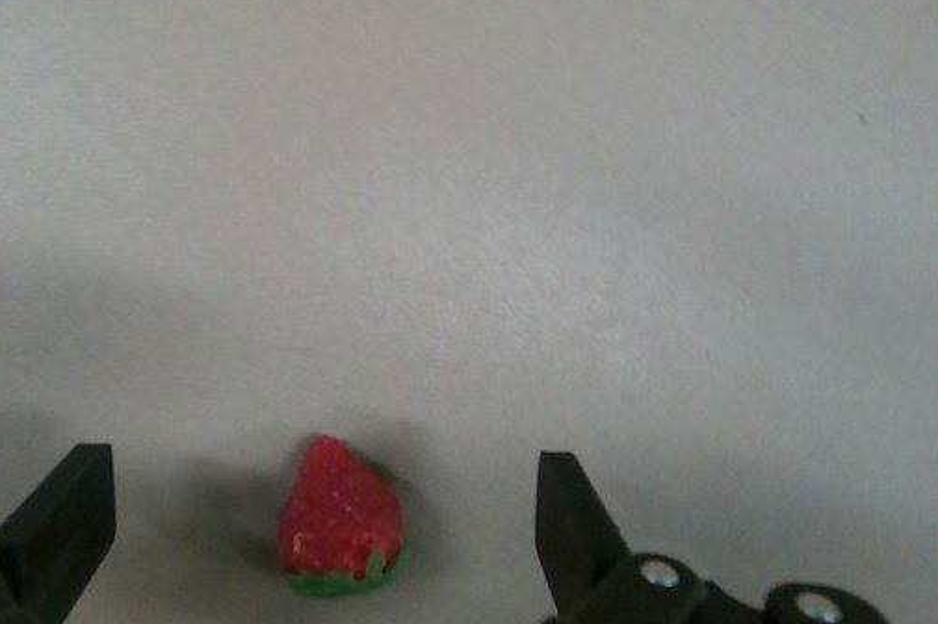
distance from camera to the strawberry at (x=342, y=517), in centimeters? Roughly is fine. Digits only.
17
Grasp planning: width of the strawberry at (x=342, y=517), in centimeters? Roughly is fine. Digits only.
3
